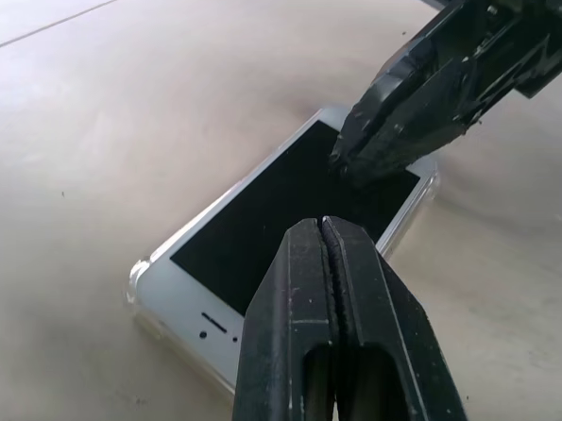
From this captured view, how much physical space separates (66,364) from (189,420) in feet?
0.124

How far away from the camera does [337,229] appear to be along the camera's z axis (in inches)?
3.07

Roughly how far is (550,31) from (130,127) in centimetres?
15.5

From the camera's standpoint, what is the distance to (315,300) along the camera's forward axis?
0.062 meters

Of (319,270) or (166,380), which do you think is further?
(166,380)

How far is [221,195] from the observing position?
13.8cm

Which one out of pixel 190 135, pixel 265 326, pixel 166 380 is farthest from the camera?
pixel 190 135

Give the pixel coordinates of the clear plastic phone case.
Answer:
[136, 281]

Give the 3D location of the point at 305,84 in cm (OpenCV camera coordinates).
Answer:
(1.2, -6.4, 18.8)

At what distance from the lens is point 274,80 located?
0.617 feet

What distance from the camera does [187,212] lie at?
0.135 m

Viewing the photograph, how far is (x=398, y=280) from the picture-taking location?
0.220ft

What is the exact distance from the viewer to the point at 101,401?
98 mm

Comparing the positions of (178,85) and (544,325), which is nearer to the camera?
(544,325)

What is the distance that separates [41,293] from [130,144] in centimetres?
6.8

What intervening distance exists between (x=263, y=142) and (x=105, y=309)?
0.288ft

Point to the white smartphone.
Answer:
(267,224)

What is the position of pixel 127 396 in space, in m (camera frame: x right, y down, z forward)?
(-0.041, 0.050, 0.099)

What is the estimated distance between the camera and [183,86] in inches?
7.05
